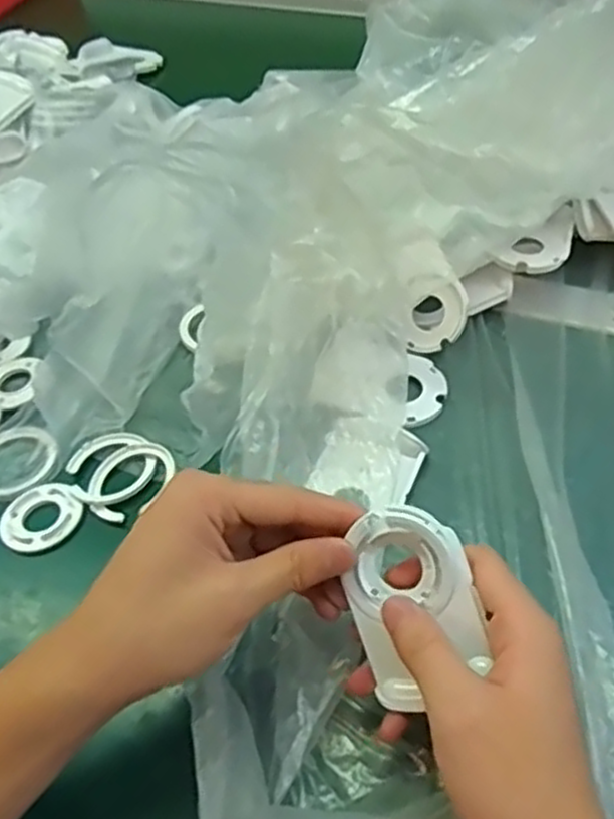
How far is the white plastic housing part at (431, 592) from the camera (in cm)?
32.0
